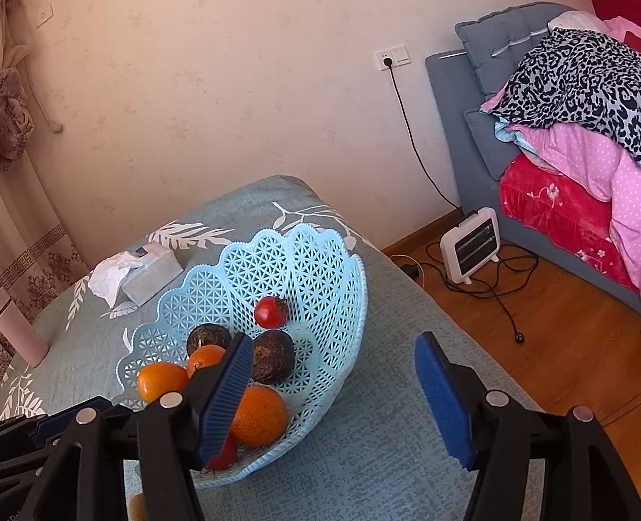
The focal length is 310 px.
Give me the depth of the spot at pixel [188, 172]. About 107.0cm from the camera.
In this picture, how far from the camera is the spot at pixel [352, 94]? It's 114.6cm away.
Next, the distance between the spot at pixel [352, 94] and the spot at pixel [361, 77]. I'd say 8.8cm.
